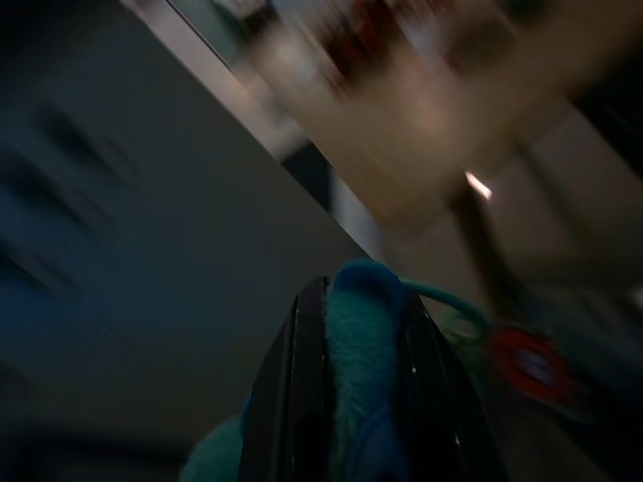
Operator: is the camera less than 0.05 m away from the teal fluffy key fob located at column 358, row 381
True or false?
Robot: false
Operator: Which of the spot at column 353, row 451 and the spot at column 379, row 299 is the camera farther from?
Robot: the spot at column 379, row 299
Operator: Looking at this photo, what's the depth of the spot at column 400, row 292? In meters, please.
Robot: 0.087 m
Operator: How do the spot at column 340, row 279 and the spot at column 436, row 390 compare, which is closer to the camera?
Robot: the spot at column 436, row 390
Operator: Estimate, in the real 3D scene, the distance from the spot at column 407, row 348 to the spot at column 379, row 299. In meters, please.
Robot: 0.014 m
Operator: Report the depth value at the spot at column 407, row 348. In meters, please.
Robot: 0.075 m
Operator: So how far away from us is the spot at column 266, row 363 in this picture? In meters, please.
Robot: 0.077 m
